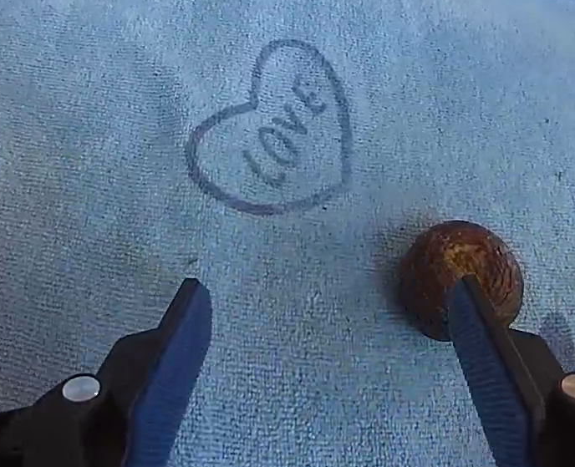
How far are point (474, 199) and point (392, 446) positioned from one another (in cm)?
9.6

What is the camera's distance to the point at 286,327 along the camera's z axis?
0.149 meters

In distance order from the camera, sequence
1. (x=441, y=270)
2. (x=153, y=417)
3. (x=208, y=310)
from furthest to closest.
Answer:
(x=441, y=270) → (x=208, y=310) → (x=153, y=417)

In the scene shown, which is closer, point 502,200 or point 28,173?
point 28,173

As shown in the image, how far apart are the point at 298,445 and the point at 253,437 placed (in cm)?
1.2

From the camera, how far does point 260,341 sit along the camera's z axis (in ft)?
0.479

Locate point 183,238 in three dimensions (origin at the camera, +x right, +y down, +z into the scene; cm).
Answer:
(-3.2, 0.2, 15.5)

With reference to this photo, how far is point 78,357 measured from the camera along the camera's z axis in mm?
132

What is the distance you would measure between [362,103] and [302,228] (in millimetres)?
62

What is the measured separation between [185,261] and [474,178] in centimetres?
11.2

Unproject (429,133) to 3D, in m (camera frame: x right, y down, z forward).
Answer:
(0.056, -0.039, 0.195)

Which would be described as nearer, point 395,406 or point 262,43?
point 395,406

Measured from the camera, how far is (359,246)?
0.166 meters

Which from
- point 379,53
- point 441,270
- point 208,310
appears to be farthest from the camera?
point 379,53

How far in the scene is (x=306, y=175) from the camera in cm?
17.5

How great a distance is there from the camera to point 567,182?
0.644 ft

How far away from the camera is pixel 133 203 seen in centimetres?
15.7

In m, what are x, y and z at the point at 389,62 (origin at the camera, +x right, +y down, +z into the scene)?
(0.043, -0.073, 0.208)

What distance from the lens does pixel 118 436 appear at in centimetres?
7.7

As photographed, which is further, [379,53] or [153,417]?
[379,53]

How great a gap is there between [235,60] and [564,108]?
15.7 centimetres

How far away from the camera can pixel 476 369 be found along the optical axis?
3.93 inches
